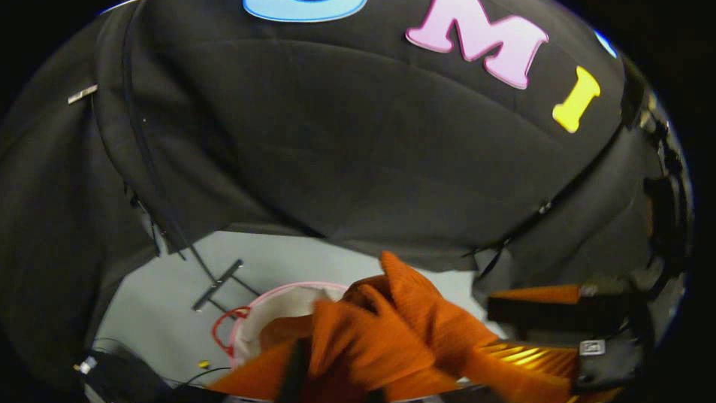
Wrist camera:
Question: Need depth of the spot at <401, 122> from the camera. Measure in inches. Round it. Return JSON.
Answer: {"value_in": 21}

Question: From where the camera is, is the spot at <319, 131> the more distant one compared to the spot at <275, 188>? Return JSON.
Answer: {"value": false}

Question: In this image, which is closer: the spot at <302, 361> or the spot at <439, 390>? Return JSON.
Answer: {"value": "spot at <439, 390>"}

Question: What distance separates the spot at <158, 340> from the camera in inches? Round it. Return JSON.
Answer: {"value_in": 21}

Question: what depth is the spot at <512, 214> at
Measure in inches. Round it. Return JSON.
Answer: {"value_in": 29}

